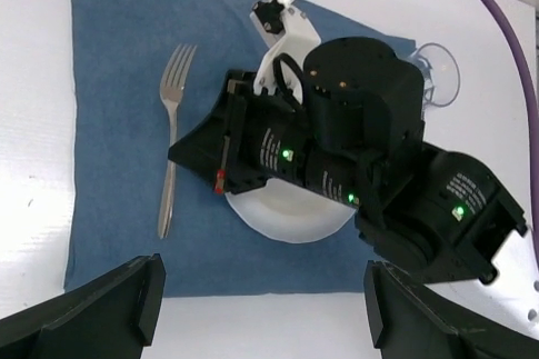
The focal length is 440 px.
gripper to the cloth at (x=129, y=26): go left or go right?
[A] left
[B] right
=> A
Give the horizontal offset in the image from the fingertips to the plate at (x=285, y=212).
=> right by 1.1 centimeters
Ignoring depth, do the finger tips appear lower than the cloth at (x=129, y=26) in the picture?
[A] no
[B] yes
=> B
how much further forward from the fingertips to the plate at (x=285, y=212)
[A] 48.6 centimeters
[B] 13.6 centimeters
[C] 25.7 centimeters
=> C
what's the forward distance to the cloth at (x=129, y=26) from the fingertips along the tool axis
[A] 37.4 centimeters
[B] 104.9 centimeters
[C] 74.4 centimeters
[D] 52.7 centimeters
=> A
